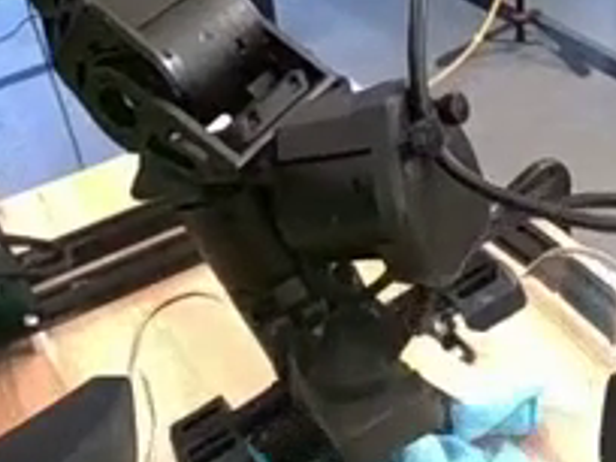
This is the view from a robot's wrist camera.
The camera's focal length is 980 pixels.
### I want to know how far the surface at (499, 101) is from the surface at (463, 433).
around 219.1 centimetres

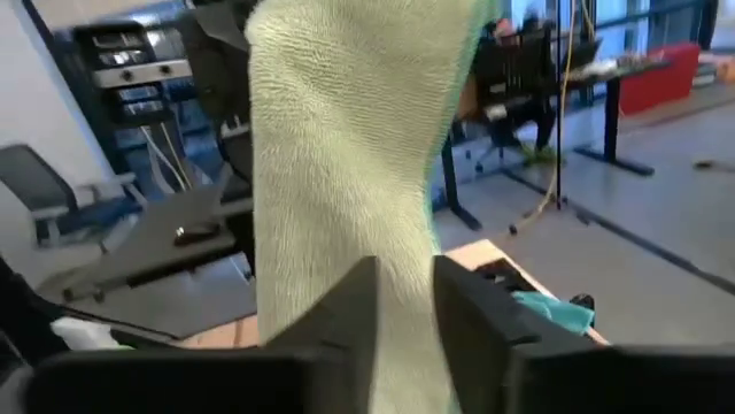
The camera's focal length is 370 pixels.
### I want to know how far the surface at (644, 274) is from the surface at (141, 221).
around 226.0 centimetres

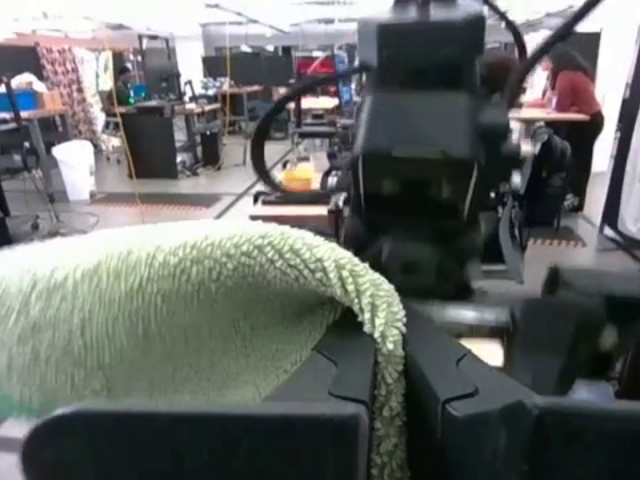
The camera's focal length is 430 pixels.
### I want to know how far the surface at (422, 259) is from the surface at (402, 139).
around 5.2 centimetres

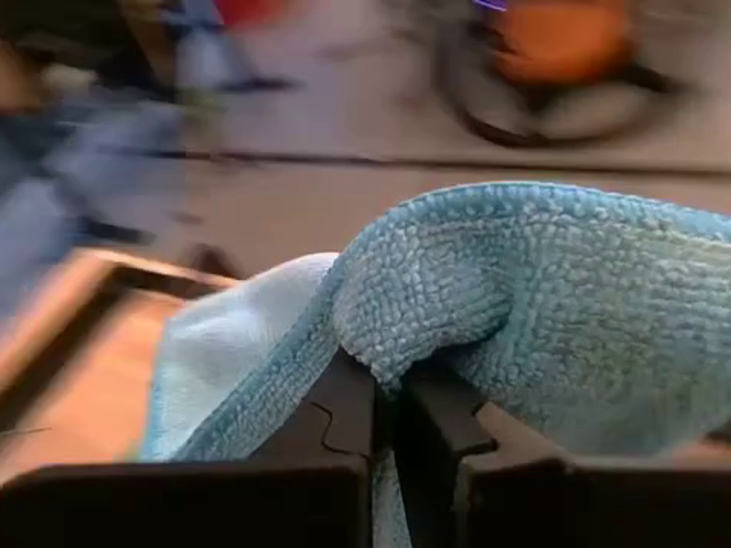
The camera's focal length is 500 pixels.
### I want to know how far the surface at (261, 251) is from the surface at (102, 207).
around 133.6 centimetres

